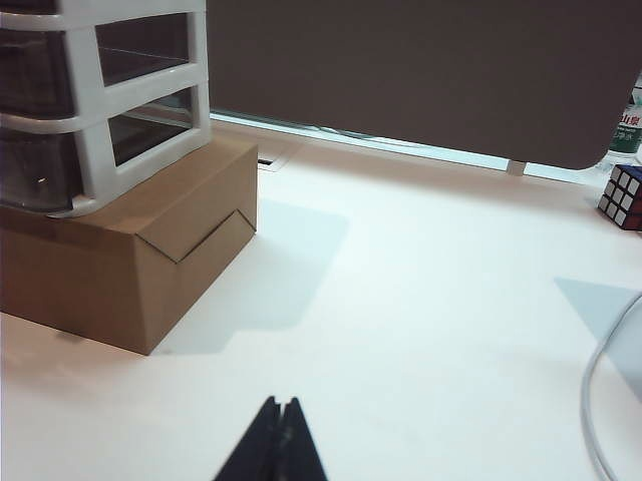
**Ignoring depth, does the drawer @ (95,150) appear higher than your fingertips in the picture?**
yes

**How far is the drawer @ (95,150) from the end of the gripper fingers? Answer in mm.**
216 millimeters

